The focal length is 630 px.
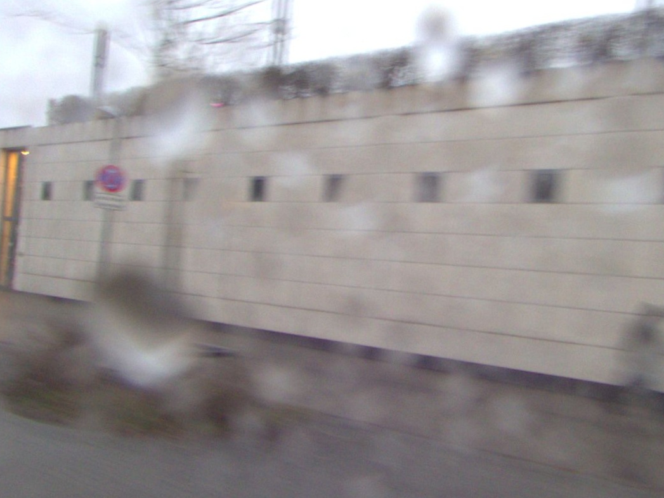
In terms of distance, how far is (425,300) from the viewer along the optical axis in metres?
12.7

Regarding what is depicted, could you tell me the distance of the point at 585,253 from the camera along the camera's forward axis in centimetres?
1086

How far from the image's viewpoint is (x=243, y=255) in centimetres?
1589

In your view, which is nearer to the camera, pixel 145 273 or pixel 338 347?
pixel 338 347

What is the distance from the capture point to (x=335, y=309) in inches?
552

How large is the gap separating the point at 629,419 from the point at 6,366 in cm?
845

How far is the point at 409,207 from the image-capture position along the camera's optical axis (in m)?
13.2

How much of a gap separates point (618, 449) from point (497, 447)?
493 centimetres

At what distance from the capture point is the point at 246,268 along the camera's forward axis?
15848 mm

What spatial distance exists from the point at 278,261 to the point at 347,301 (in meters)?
2.31

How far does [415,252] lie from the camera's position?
12.9 m

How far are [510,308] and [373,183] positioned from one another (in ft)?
13.4

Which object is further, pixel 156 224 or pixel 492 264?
pixel 156 224

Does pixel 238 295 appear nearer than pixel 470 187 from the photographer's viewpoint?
No

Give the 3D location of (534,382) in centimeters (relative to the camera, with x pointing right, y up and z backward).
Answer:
(372, -234, -1106)

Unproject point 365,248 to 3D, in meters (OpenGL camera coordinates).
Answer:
(0.75, 0.00, -13.68)

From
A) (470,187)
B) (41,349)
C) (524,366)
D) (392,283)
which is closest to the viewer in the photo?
(41,349)

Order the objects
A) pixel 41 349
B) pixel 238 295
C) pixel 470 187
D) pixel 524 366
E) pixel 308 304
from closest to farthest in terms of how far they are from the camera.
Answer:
1. pixel 41 349
2. pixel 524 366
3. pixel 470 187
4. pixel 308 304
5. pixel 238 295

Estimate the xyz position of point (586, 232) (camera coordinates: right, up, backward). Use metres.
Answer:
(4.53, 0.28, -10.93)

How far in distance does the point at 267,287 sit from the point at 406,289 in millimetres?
3909

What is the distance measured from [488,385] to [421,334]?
2.20m

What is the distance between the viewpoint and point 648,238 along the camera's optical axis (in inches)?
405

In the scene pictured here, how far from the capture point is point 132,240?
18727mm
